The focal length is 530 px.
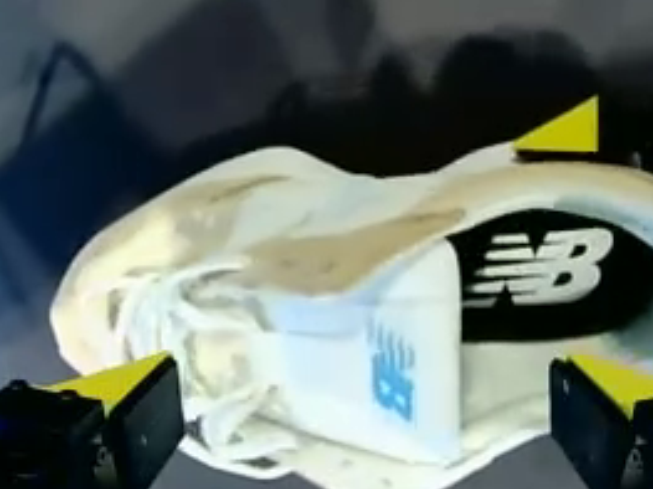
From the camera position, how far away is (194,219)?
0.205 meters

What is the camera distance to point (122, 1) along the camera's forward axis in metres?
0.240

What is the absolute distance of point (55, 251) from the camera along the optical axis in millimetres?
288

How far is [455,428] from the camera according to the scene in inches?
5.11

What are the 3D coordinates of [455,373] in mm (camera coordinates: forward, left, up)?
(127, -32, -33)

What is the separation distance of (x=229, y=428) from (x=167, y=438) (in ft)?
0.212

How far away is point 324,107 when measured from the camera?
0.231 metres

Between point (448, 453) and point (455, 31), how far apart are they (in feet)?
0.556

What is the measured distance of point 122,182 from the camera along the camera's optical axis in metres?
0.265

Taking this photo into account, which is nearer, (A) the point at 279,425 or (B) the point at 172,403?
(B) the point at 172,403

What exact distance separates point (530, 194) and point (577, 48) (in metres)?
0.106

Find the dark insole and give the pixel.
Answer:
(549, 279)

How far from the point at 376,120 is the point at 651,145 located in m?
0.118

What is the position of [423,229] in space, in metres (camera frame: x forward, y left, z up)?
(0.137, -0.025, 0.004)

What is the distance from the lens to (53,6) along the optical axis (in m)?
0.251

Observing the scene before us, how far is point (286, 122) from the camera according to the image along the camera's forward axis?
23.6 centimetres

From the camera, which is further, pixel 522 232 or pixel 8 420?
pixel 522 232

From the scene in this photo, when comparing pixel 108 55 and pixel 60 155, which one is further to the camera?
pixel 60 155
